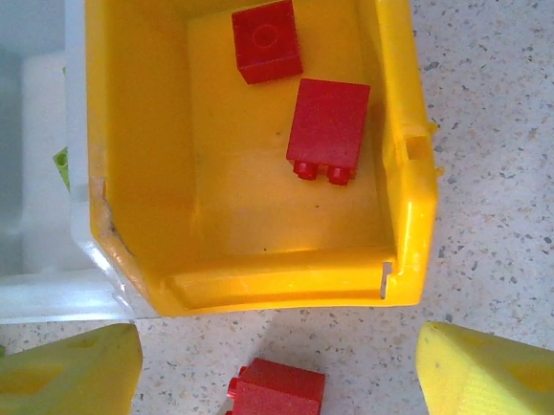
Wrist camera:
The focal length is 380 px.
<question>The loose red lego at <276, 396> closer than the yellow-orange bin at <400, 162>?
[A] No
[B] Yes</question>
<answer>[A] No</answer>
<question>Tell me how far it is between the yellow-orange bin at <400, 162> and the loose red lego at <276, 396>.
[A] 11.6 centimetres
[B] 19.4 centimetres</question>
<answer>[A] 11.6 centimetres</answer>
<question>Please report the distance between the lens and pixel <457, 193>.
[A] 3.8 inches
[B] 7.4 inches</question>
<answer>[B] 7.4 inches</answer>
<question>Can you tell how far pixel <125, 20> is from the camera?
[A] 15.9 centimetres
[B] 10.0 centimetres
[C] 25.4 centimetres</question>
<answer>[A] 15.9 centimetres</answer>
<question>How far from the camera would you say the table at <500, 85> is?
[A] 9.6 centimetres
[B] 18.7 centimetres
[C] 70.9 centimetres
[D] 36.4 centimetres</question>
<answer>[B] 18.7 centimetres</answer>
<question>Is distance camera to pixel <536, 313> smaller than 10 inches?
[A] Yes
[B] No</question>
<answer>[A] Yes</answer>
